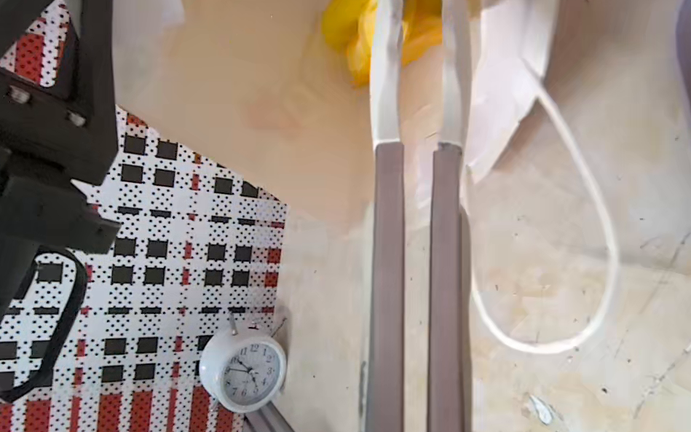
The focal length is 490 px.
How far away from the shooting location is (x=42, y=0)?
0.200 m

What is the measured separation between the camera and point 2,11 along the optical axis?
0.192m

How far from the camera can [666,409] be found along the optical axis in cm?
19.3

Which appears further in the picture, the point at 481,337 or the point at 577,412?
the point at 481,337

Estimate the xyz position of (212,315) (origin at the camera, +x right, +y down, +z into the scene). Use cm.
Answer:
(-16.4, 12.1, 65.2)

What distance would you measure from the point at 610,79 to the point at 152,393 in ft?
1.974

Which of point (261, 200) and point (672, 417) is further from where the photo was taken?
point (261, 200)

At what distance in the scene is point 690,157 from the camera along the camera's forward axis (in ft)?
0.636

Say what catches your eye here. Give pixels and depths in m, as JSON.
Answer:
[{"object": "yellow bread", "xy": [354, 21], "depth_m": 0.293}]

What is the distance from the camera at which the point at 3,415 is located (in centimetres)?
56.4

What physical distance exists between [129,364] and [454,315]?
24.11 inches

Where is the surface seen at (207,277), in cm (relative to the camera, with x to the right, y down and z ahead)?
(-16.9, 7.4, 64.6)

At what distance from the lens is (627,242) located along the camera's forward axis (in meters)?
0.216

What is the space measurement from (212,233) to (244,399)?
0.651 ft

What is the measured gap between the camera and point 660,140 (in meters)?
0.206

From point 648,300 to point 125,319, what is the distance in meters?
0.566

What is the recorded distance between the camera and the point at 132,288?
23.93 inches

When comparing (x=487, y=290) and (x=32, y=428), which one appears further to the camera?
(x=32, y=428)
